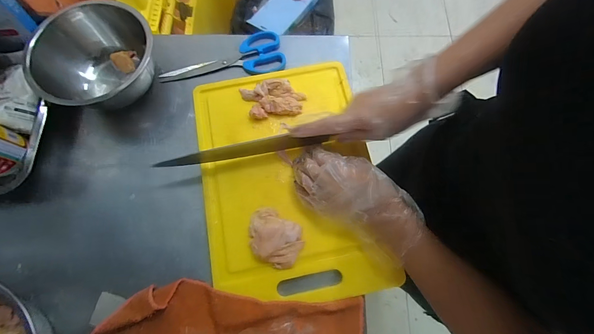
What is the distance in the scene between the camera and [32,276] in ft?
1.218

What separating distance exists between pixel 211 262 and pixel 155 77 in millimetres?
311

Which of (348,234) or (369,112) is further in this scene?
(348,234)

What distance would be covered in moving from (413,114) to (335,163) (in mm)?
106

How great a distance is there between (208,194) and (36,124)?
27.3 centimetres

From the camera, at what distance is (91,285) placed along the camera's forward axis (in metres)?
0.371

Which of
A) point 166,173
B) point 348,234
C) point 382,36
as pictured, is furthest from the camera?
point 382,36

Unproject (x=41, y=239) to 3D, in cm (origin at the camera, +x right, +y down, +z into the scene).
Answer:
(-36.2, 10.2, 39.2)

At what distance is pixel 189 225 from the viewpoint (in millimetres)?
397

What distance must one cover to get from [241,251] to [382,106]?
25.9cm

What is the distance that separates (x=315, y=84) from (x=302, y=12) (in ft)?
1.477

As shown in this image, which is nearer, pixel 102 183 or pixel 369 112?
pixel 369 112

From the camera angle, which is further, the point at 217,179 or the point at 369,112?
the point at 217,179

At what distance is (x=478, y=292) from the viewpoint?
0.987 feet

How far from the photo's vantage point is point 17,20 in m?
0.426

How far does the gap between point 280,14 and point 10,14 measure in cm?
56.7

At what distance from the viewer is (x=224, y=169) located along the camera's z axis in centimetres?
40.1

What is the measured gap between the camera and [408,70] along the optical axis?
337mm

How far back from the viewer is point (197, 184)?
0.413m

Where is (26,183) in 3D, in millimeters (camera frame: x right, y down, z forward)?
(-396, 24, 406)

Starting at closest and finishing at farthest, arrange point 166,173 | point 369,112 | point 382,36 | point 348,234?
point 369,112, point 348,234, point 166,173, point 382,36

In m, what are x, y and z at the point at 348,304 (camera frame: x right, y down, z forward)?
(0.066, 0.174, 0.351)

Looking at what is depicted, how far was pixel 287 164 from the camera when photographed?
40.1 centimetres
